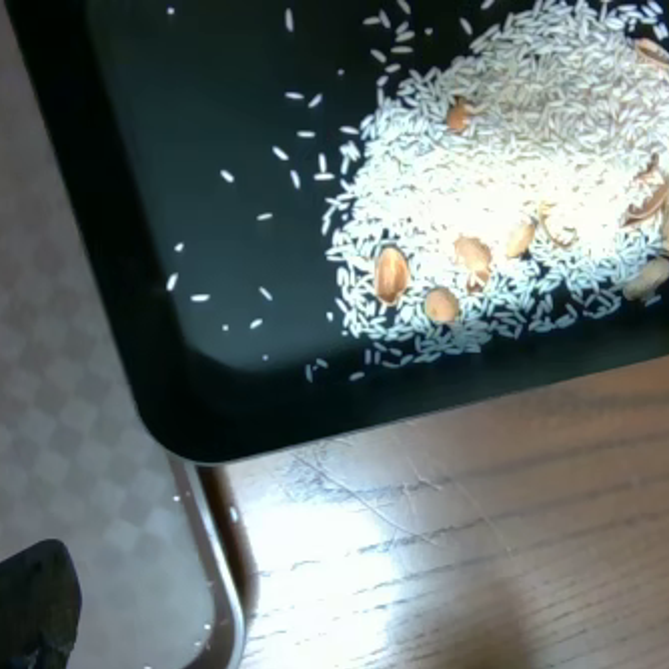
[request] How far should you strafe to line up with the black tray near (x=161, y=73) (cm)? No need to be exact. Just the number. Positive means right.
[reply] -8
[request] gripper cam: up or down to line up with the black tray?
[reply] up
[request] please estimate depth for the black tray
Measure in cm. No need to be exact. Just the number.
[reply] 24
